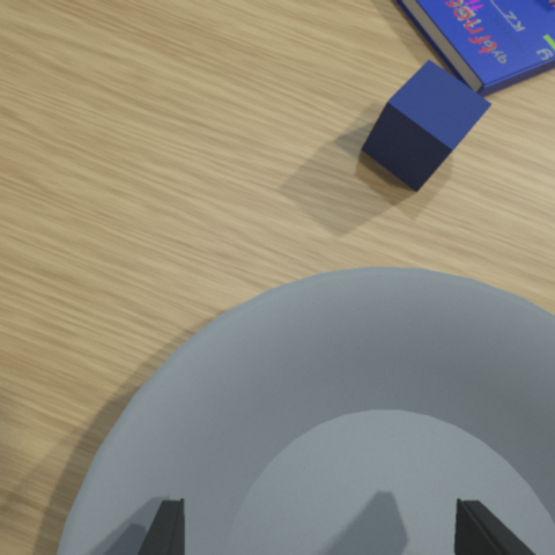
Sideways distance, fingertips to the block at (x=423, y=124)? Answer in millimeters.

Measured left/right from the fingertips, the block at (x=423, y=124) sits 42mm to the right.

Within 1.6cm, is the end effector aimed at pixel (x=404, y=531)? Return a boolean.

False

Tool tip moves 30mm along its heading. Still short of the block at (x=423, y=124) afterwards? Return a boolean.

True

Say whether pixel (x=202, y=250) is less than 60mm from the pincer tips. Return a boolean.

False

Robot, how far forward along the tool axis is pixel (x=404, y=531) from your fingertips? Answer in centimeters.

Moving straight along its axis, the tool tip reaches the level of pixel (x=404, y=531) after 2cm.

